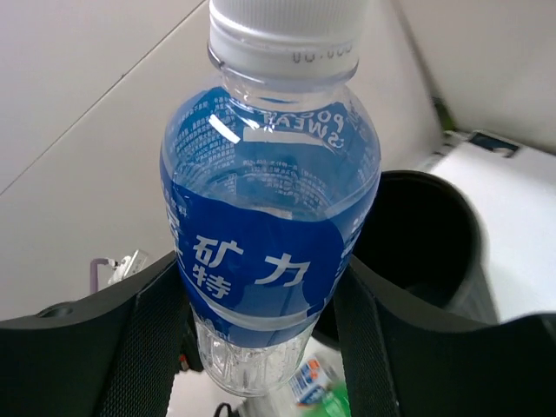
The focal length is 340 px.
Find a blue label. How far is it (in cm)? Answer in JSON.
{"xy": [261, 265], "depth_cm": 8.1}
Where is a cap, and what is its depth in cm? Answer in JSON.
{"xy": [296, 39], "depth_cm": 6.1}
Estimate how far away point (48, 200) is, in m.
0.561
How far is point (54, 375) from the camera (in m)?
0.048
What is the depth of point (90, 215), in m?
0.600
